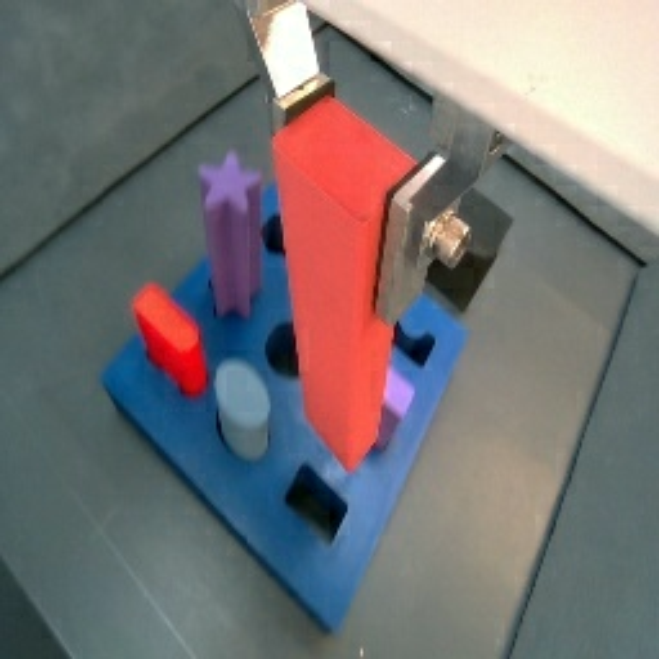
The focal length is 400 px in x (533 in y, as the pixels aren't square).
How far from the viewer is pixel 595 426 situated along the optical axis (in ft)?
1.330

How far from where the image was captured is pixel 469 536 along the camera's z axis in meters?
0.355

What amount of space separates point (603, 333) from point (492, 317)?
0.139 metres

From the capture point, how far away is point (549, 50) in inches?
2.53

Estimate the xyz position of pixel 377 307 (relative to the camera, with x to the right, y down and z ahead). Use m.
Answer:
(0.020, -0.007, 0.144)

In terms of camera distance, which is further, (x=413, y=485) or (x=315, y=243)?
(x=413, y=485)

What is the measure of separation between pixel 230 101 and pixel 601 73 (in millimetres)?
545

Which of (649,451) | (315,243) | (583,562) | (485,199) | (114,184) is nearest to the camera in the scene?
(315,243)

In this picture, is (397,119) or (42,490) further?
(397,119)

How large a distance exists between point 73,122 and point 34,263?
11.7cm

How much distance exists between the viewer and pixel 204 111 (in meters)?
0.511

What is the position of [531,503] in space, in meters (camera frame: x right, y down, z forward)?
(0.197, 0.120, 0.375)

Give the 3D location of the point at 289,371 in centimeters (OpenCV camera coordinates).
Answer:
(-3.1, 2.9, 39.1)

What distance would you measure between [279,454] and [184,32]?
1.338 feet

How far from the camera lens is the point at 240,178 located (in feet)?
0.919

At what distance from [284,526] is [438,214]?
22.8 centimetres

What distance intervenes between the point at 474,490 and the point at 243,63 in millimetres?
487

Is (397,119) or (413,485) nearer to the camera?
(413,485)

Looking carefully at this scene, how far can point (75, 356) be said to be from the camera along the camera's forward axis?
369 millimetres

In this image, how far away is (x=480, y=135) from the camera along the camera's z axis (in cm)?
9.9

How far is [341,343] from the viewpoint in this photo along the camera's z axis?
16.1 cm

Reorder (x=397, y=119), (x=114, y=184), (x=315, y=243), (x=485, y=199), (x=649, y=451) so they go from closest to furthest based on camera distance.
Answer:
(x=315, y=243) → (x=649, y=451) → (x=114, y=184) → (x=485, y=199) → (x=397, y=119)

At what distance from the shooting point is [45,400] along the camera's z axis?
35.0 cm
